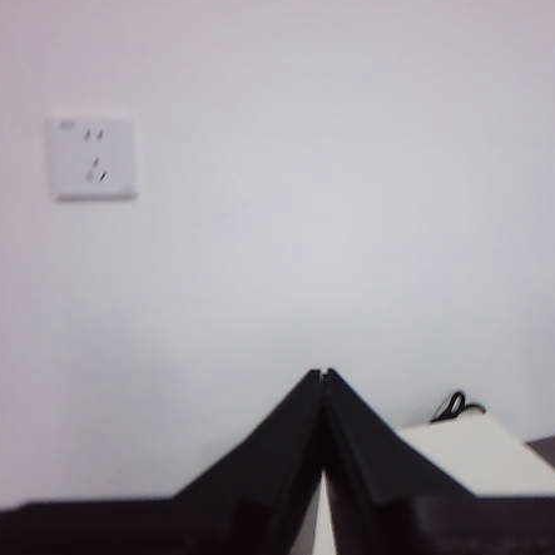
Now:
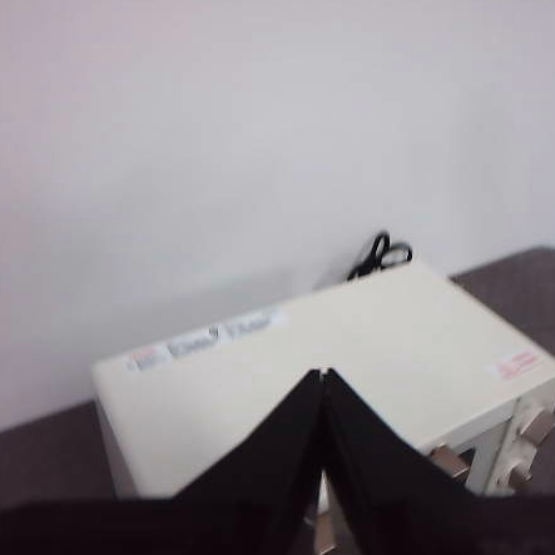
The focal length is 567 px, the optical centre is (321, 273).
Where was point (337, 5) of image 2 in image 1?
[426, 213]
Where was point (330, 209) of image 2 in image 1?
[413, 366]
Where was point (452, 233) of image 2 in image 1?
[525, 400]
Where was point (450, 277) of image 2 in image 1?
[526, 442]
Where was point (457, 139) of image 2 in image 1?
[527, 317]
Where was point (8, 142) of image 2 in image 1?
[186, 295]
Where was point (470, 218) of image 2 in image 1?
[542, 388]
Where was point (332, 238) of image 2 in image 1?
[414, 391]
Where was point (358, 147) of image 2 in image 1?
[439, 316]
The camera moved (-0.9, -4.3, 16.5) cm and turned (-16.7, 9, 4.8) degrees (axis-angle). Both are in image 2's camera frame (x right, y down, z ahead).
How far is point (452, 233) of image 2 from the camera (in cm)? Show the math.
Same point in image 1: (525, 400)
Lens distortion: small
Without the rotation = (525, 400) rotated by (16.7, -9, -4.8) degrees = (428, 218)
Shift in x = 428 - 452 = -24 px
Pixels from centre = 428 - 321 = 107 px
Depth = (focal length * move right - pixels from centre * move ahead) / shift = (567 * (-0.9) - 107 * 16.5) / (-24) = (-510.3 - 1765.5) / (-24) = -2275.8 / (-24) = 94.8 cm
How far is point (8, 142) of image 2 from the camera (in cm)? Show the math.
Same point in image 1: (186, 295)
Lens distortion: small
Without the rotation = (186, 295) rotated by (16.7, -9, -4.8) degrees = (76, 140)
Shift in x = 76 - 8 = 68 px
Pixels from centre = 76 - 321 = -245 px
Depth = (focal length * move right - pixels from centre * move ahead) / shift = (567 * (-0.9) - (-245) * 16.5) / 68 = (-510.3 - (-4042.5)) / 68 = 3532.2 / 68 = 51.9 cm
